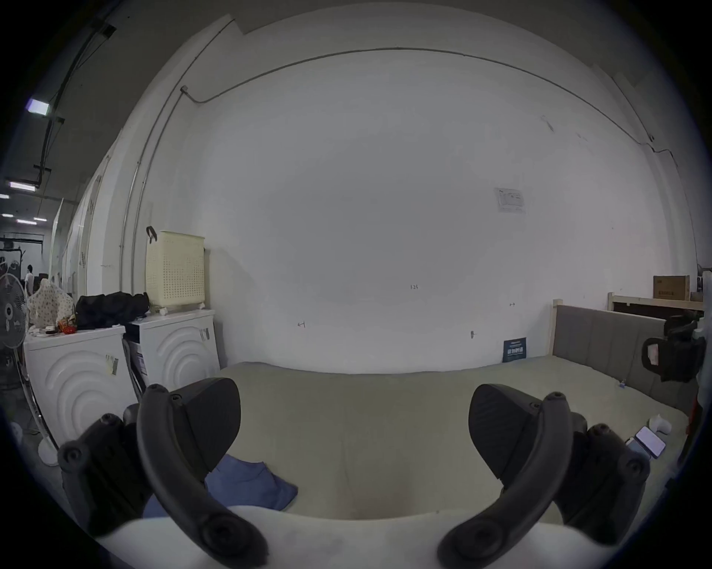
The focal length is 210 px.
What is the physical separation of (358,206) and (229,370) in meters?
1.194

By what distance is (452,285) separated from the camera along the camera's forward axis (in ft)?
3.510

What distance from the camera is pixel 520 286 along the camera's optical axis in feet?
3.314

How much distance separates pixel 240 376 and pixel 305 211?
3.278 feet

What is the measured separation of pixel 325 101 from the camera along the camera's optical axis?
3.732ft

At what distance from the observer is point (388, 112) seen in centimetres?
108.8

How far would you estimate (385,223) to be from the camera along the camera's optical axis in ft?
3.641

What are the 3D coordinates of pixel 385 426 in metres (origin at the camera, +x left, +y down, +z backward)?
(-0.098, 0.471, -0.596)

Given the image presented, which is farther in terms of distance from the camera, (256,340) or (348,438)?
(256,340)

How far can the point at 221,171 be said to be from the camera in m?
1.260

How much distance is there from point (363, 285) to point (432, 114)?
1.254 meters

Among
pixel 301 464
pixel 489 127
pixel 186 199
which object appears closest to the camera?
pixel 301 464

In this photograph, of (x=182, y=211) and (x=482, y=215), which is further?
(x=182, y=211)

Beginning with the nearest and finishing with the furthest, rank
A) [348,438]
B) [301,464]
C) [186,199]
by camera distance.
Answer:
[301,464] < [348,438] < [186,199]

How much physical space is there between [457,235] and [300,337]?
106.8 cm

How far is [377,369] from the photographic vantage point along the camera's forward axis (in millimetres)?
1112

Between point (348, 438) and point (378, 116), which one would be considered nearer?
point (348, 438)

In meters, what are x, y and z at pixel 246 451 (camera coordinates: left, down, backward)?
(0.319, 0.482, -0.426)

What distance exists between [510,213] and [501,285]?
455mm

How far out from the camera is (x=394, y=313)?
1108 millimetres

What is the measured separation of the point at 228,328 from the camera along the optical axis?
125.8 centimetres

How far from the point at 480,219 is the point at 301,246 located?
3.455 feet

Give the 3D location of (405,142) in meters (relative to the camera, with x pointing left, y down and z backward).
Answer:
(-0.300, -0.884, -1.084)
